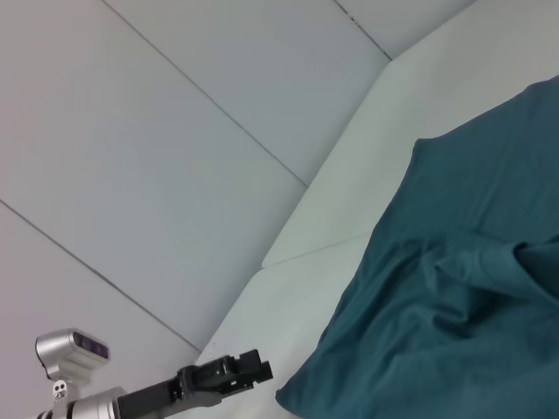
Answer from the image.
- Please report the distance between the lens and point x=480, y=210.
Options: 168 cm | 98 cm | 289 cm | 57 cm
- 57 cm
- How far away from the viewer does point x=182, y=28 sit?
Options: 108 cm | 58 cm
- 108 cm
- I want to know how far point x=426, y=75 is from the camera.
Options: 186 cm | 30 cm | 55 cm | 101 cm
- 101 cm
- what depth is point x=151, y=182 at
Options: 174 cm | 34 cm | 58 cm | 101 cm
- 101 cm
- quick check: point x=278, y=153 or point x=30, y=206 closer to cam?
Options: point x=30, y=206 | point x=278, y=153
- point x=30, y=206
